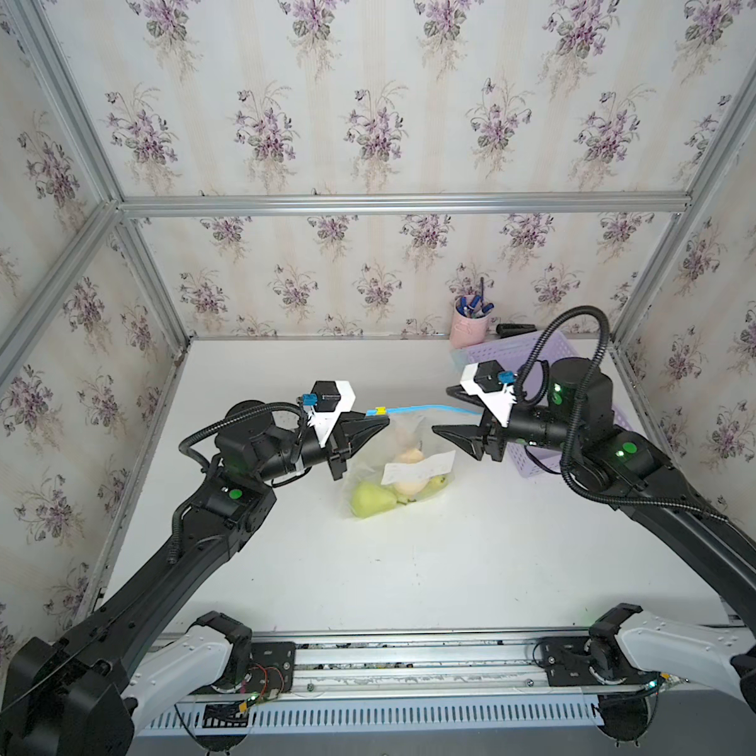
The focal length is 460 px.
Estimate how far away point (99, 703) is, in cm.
37.2
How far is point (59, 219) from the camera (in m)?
0.81
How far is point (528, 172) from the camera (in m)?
0.96
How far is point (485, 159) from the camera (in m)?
0.93
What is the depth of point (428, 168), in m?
0.95
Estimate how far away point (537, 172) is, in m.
0.95
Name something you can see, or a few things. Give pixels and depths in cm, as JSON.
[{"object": "black object behind basket", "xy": [503, 330], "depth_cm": 124.9}, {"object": "pink metal pen cup", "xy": [464, 331], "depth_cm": 115.0}]
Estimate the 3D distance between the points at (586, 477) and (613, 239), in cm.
74.7
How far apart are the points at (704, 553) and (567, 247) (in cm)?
79.8
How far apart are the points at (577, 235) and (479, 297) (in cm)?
26.3
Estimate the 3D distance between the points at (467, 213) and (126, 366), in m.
0.83
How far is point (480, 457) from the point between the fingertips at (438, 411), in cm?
9.4
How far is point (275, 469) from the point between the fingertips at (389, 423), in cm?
16.9
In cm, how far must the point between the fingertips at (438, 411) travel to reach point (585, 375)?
21.6
